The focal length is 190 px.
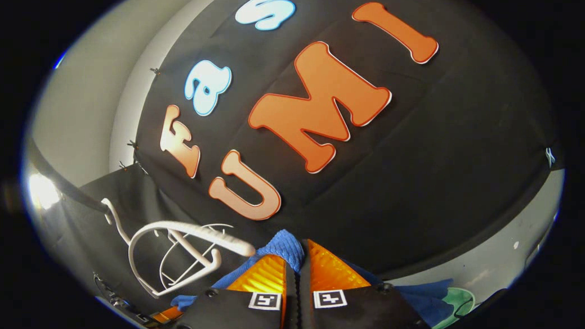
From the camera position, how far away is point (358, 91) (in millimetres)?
460

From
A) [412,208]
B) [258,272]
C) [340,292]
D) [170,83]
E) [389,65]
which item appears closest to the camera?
[340,292]

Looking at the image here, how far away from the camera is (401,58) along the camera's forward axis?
0.381 metres

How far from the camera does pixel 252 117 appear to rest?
0.564 meters

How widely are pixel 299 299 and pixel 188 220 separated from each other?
107.3 cm

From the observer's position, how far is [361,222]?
60.2cm

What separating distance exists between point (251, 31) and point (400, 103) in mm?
591

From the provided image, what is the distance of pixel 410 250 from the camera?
1.991ft

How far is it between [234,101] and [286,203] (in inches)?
17.86

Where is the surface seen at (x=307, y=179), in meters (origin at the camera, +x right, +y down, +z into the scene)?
(0.048, 0.056, 0.585)

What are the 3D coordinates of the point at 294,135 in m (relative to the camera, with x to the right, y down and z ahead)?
(0.007, -0.100, 0.538)

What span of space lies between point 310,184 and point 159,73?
3.368ft

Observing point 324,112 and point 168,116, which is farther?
point 168,116

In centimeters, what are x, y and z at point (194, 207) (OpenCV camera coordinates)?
(-51.4, 25.4, 82.4)

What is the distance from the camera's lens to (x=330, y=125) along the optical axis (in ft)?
1.652

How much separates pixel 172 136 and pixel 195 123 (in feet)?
0.661

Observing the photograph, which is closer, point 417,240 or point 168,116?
point 417,240

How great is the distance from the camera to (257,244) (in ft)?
2.454

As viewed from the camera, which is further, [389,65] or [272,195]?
[272,195]

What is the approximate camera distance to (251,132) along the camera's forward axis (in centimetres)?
59.1

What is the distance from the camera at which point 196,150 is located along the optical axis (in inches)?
27.52

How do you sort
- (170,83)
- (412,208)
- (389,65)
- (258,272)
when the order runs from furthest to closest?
(170,83) → (412,208) → (389,65) → (258,272)

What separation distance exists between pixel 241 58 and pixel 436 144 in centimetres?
74.8
